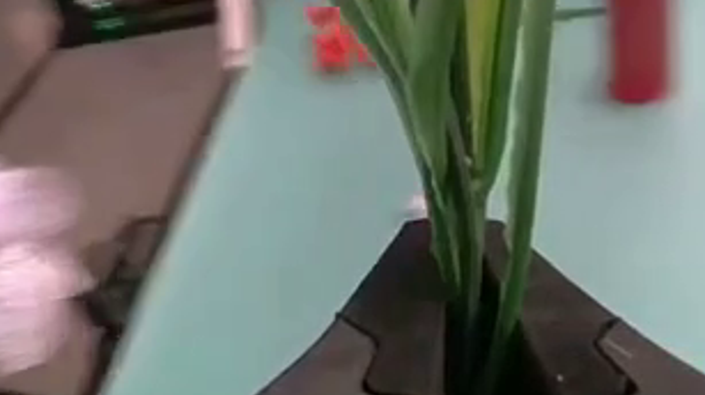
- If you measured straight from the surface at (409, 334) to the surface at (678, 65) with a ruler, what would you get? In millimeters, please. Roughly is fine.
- 580 millimeters.
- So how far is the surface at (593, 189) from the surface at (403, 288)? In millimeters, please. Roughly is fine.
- 456 millimeters.
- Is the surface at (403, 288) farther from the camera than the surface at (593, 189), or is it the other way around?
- The surface at (593, 189).
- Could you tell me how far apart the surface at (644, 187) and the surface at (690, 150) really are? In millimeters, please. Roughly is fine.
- 48 millimeters.
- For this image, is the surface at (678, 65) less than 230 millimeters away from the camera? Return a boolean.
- False
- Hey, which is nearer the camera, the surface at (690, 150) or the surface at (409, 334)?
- The surface at (409, 334).
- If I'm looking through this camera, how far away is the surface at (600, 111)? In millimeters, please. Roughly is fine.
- 562 millimeters.
